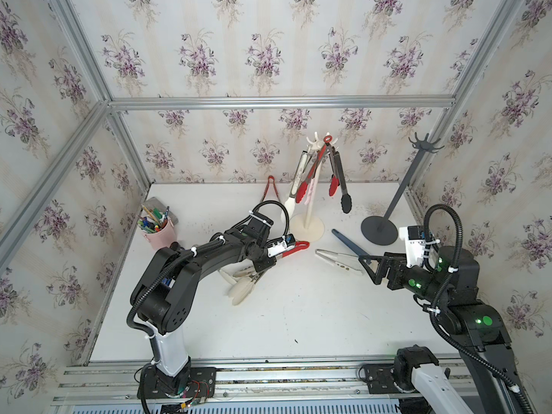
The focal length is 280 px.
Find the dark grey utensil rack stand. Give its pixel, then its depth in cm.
(373, 228), 110.4 cm
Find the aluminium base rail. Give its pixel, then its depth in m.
(328, 390), 0.739 m
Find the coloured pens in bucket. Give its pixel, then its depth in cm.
(153, 220), 97.8 cm
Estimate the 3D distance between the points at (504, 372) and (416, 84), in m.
0.87
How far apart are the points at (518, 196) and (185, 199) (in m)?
1.13
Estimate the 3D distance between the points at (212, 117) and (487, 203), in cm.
97.0
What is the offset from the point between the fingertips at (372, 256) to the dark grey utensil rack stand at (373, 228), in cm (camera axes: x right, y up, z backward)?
14.6, 4.4, -40.2
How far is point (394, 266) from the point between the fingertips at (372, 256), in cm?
10.2
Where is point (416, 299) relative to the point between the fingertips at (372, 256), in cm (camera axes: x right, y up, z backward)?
5.8, -7.7, 10.1
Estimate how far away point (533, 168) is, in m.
0.73
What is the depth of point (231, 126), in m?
1.07
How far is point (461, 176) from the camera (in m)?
0.99
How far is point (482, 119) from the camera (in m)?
0.89
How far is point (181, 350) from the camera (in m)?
0.62
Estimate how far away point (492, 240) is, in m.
0.86
